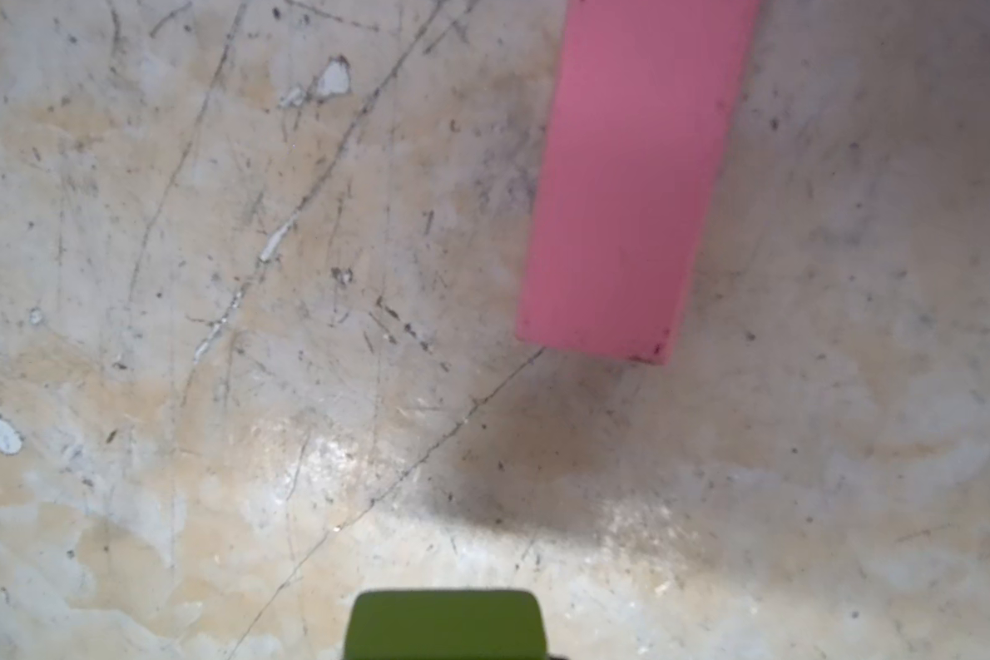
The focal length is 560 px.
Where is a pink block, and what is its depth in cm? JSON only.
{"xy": [660, 5], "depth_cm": 9.1}
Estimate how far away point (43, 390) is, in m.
0.14
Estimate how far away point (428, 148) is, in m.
0.11
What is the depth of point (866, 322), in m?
0.11
